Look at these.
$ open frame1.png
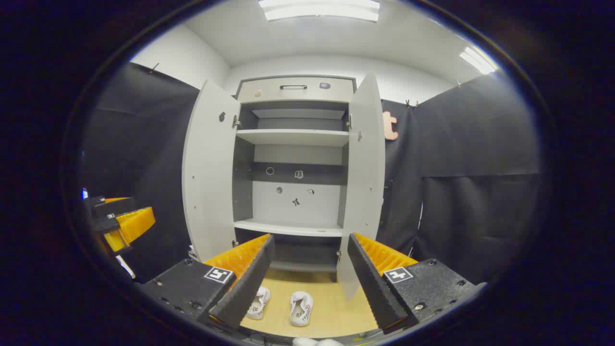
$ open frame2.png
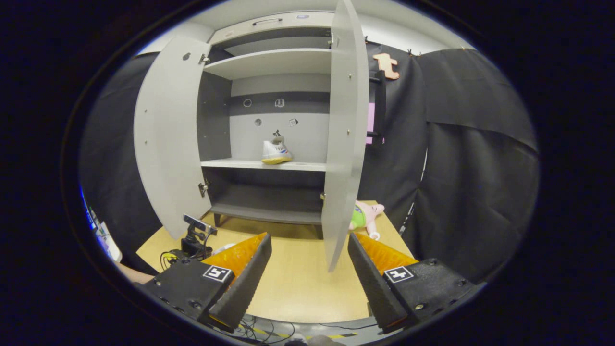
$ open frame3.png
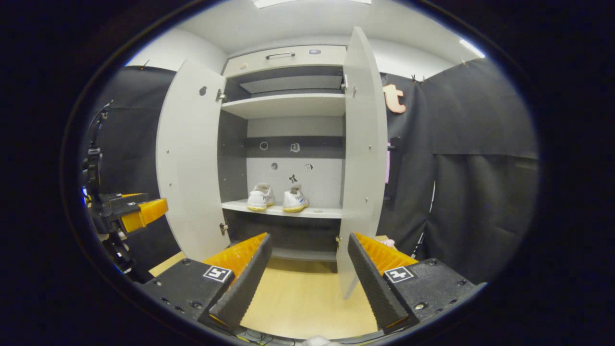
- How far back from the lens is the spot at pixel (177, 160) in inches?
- About 12.2 inches
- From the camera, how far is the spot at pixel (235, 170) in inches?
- About 25.9 inches
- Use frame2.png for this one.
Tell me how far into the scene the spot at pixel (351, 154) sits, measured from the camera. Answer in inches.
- About 8.0 inches
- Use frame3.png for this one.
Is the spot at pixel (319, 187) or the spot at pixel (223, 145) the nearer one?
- The spot at pixel (223, 145)
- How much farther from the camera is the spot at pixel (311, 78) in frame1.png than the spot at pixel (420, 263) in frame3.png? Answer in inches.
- 19.6 inches
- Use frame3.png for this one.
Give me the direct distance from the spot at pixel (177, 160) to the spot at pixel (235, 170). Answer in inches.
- About 13.8 inches
